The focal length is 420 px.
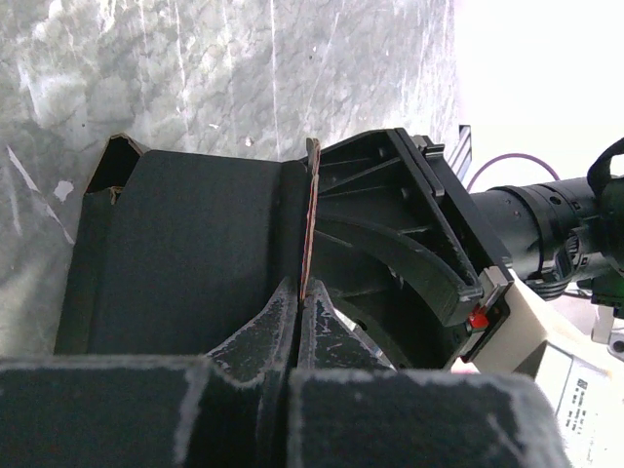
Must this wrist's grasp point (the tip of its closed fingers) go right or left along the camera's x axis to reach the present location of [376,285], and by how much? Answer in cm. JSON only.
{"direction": "right", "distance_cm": 3.6}

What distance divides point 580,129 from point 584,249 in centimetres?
55.8

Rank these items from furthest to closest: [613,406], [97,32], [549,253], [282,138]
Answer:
[282,138] → [549,253] → [97,32] → [613,406]

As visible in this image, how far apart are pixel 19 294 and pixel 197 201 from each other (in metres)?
0.074

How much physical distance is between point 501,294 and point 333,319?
0.097 metres

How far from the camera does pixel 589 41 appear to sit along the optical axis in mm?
573

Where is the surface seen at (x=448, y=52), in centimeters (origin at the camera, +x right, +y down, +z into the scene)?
(19.0, -25.4, 58.1)

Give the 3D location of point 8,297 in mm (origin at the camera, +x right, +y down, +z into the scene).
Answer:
(-109, 23, 153)

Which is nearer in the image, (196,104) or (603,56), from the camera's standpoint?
(196,104)

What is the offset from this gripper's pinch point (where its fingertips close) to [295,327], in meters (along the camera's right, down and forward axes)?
(-0.002, 0.004, -0.048)

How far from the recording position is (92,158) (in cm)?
17.3

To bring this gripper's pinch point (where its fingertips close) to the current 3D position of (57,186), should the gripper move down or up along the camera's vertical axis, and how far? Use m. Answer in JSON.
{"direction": "up", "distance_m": 0.036}

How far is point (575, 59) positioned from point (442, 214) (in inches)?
23.03

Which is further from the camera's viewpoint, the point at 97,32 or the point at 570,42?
the point at 570,42

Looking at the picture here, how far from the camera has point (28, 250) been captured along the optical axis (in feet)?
0.515

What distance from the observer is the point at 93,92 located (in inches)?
6.71

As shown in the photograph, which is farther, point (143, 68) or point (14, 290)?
point (143, 68)

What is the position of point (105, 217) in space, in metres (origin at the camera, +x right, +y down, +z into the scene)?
(-0.082, -0.006, 0.168)

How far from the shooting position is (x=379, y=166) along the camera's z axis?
0.650ft

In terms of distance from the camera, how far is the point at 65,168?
0.165 m

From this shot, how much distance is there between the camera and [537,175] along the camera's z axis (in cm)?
73.0

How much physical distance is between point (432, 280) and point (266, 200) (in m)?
0.071

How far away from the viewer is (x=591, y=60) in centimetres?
58.6

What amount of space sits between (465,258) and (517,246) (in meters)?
0.050

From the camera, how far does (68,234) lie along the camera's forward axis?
0.552 feet

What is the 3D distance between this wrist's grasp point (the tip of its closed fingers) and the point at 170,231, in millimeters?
54

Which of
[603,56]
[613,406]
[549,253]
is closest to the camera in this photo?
[613,406]
